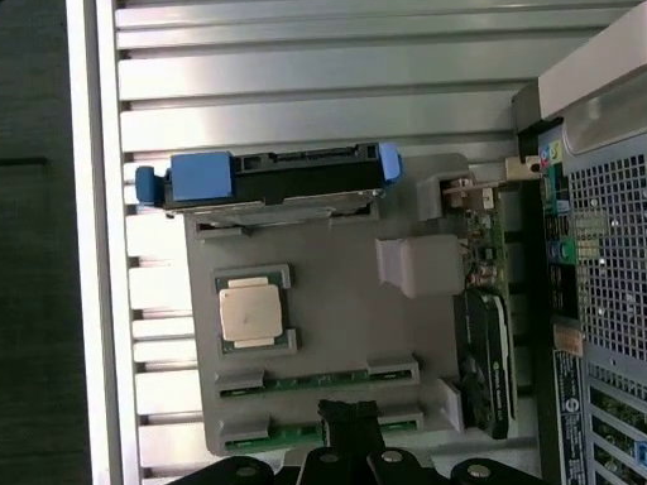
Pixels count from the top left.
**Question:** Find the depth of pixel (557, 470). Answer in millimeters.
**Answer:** 369 mm.

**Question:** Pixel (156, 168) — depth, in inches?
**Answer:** 14.9 in.

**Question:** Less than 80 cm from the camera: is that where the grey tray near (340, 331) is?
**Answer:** Yes.

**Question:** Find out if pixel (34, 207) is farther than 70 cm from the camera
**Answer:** Yes.

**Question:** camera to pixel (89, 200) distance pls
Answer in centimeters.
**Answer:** 37.6 cm.

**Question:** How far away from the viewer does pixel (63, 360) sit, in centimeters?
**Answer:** 120.0 cm.

